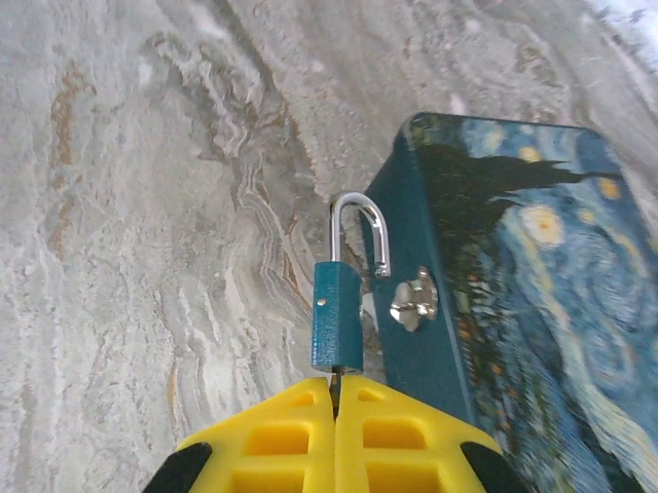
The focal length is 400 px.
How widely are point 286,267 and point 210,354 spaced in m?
0.060

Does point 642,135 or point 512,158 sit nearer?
point 512,158

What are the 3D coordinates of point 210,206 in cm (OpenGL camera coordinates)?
(-6.7, 2.2, -22.4)

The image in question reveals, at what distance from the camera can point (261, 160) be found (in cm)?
24.5

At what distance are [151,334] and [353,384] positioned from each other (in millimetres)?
139

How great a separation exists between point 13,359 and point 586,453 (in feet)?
0.768

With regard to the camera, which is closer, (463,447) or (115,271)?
(463,447)

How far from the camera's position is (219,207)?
0.739 ft

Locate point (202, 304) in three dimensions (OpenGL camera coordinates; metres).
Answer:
(-0.065, -0.030, -0.202)

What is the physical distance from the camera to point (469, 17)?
0.365m

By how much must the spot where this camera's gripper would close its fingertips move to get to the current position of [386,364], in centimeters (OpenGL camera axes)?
(2.8, -2.6, -11.7)

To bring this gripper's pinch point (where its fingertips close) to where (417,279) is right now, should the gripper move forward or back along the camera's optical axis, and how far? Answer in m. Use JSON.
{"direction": "forward", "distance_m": 0.079}

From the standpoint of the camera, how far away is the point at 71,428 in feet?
0.551

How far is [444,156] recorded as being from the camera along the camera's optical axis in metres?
0.185

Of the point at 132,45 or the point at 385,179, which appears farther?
the point at 132,45

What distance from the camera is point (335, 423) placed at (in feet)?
0.230

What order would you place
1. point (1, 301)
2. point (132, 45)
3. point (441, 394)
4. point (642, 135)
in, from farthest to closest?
point (642, 135)
point (132, 45)
point (1, 301)
point (441, 394)

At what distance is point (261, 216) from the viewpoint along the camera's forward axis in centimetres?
23.1

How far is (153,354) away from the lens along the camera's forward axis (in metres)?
0.188

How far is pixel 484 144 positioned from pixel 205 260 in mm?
153

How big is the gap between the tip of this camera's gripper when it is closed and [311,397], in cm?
1.3

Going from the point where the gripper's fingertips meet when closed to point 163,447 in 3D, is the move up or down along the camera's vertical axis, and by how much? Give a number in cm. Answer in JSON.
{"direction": "down", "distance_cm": 5.3}

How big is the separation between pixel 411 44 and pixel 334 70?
0.082 metres

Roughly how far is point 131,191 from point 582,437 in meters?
0.235

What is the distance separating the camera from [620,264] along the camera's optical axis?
0.188 metres

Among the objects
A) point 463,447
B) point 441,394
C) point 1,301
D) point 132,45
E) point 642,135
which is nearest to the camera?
point 463,447

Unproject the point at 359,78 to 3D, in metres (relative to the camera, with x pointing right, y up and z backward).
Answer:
(0.021, 0.124, -0.295)
